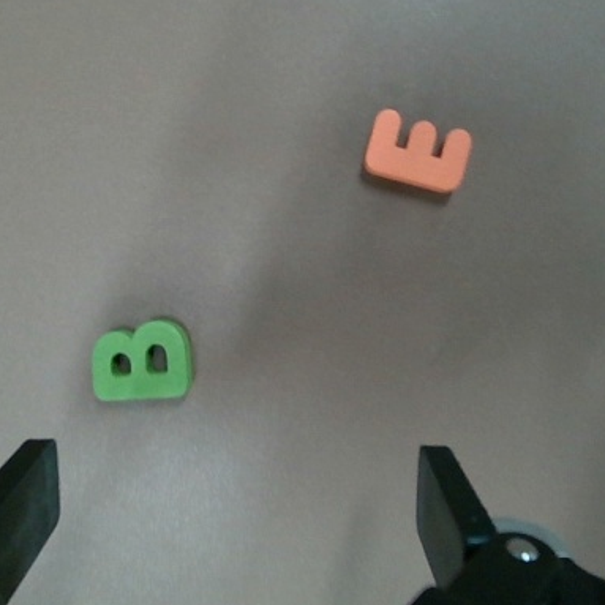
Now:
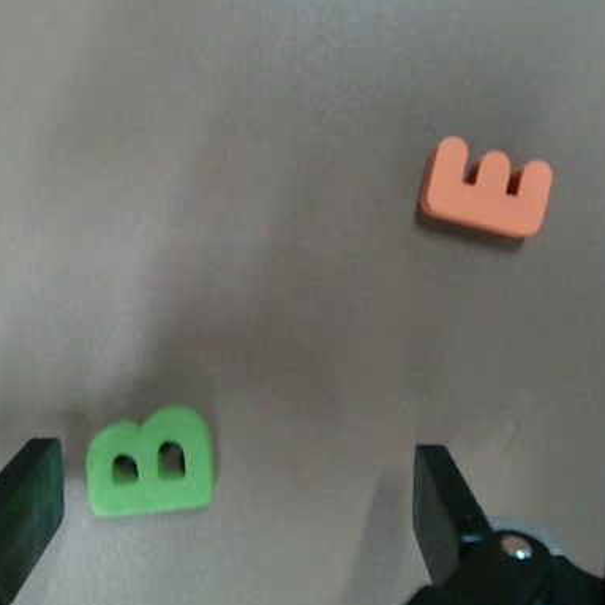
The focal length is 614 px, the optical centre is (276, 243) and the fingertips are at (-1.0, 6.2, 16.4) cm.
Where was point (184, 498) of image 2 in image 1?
[166, 389]
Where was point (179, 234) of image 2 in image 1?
[168, 184]
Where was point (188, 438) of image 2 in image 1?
[170, 343]
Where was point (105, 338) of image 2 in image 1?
[108, 266]
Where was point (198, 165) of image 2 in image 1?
[184, 130]
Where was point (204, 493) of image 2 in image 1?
[182, 386]
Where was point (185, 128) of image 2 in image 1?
[175, 101]
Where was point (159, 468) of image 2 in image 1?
[147, 365]
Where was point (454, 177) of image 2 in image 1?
[389, 142]
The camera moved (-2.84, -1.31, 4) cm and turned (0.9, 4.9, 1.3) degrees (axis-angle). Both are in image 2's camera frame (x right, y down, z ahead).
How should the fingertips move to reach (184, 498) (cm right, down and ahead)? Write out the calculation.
Match in image 1: (166, 389)
Lens distortion: small
Without the rotation = (166, 389) rotated by (-0.9, -4.9, -1.3) degrees = (114, 405)
Shift in y = 405 - 498 = -93 px
Pixels from centre = 405 - 243 = 162 px
Depth = (focal length * move down - pixels from centre * move ahead) / shift = (614 * (-1.31) - 162 * 4) / (-93) = (-804.34 - 648) / (-93) = -1452.34 / (-93) = 15.6 cm
Right of the camera = (x - centre x) * depth / focal length = (184 - 276) * 15.6 / 614 = -2.3 cm
Down from the camera = (y - centre y) * depth / focal length = (498 - 243) * 15.6 / 614 = 6.5 cm
From the fingertips = (right, down, depth) - fingertips = (-2.3, 6.5, 15.6) - (-1.0, 6.2, 16.4) = (-1.3, 0.3, -0.8) cm
Would closing now pinch that exact spot? yes
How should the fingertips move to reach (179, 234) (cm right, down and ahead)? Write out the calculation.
Match in image 1: (168, 184)
Lens distortion: small
Without the rotation = (168, 184) rotated by (-0.9, -4.9, -1.3) degrees = (112, 196)
Shift in x = 112 - 179 = -67 px
Pixels from centre = 112 - 276 = -164 px
Depth = (focal length * move right - pixels from centre * move ahead) / shift = (614 * (-2.84) - (-164) * 4) / (-67) = (-1743.76 - (-656)) / (-67) = -1087.76 / (-67) = 16.2 cm
Right of the camera = (x - centre x) * depth / focal length = (179 - 276) * 16.2 / 614 = -2.6 cm
Down from the camera = (y - centre y) * depth / focal length = (234 - 243) * 16.2 / 614 = -0.2 cm
From the fingertips = (right, down, depth) - fingertips = (-2.6, -0.2, 16.2) - (-1.0, 6.2, 16.4) = (-1.6, -6.4, -0.2) cm
Would closing now pinch that exact spot? no
